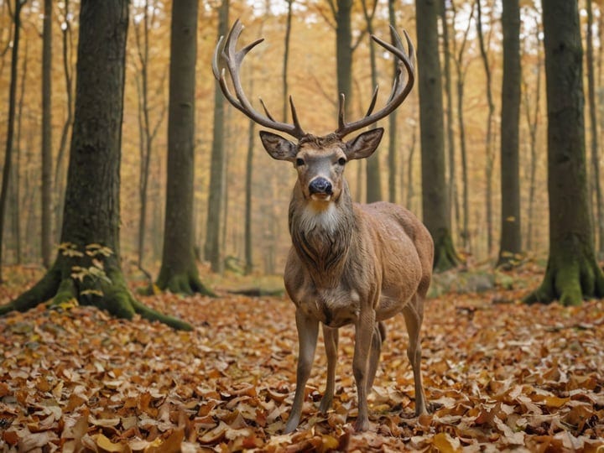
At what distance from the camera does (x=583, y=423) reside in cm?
356

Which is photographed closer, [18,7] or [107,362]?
[107,362]

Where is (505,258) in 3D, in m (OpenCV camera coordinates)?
(5.12, 0.81, 14.27)

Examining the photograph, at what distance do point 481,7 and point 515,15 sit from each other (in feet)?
15.1

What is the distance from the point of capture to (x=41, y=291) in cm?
729

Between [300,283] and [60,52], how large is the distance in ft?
72.8

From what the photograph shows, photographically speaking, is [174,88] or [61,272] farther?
[174,88]

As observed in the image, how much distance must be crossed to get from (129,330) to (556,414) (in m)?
4.96

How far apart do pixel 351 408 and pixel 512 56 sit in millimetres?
12213

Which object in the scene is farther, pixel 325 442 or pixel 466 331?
pixel 466 331

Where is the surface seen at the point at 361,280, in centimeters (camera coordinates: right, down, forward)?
(42, 38, 396)

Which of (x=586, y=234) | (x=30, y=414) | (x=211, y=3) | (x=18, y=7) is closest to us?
(x=30, y=414)

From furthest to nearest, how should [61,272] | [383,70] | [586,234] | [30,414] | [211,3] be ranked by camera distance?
[383,70]
[211,3]
[586,234]
[61,272]
[30,414]

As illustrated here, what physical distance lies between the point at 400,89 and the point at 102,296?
483cm

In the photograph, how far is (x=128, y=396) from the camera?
4551 millimetres

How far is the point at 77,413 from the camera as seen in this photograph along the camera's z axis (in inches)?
156

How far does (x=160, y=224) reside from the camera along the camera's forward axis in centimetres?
2828

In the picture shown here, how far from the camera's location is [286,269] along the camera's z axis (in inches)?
161

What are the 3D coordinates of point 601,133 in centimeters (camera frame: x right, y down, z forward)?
(1407, -435, 2659)

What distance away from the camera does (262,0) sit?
20484 mm

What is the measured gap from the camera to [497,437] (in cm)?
338

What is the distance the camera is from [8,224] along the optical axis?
35.2 metres

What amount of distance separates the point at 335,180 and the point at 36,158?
29.6m
